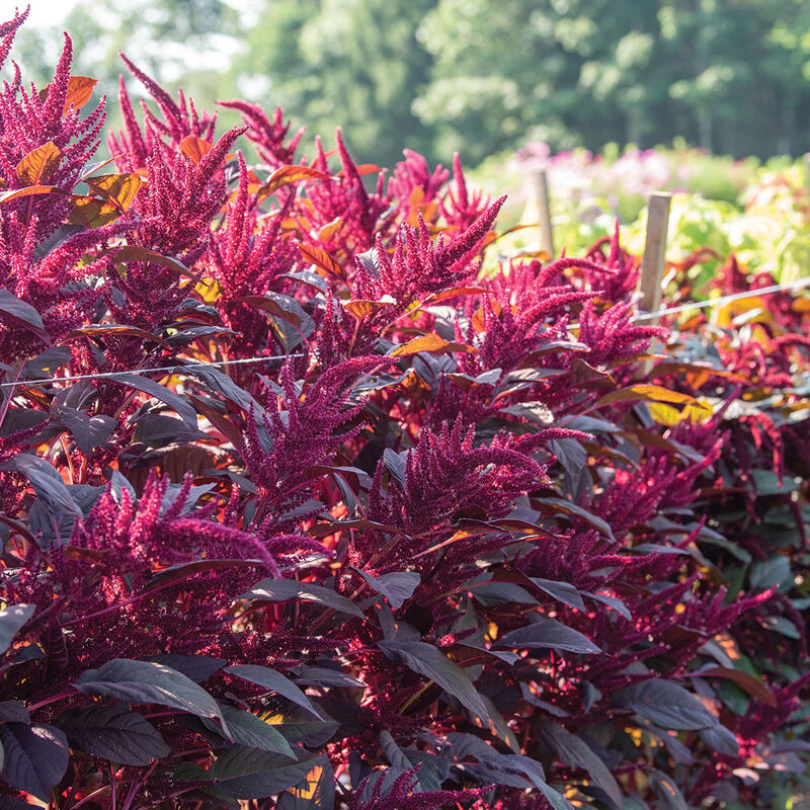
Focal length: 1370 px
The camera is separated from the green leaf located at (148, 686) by 136.6 cm.
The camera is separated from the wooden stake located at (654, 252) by 304.1 cm.
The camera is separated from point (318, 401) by 148.4 cm.
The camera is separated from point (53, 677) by 146.2 cm.
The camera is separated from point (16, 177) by 163.0 cm.
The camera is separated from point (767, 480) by 309.8 cm.
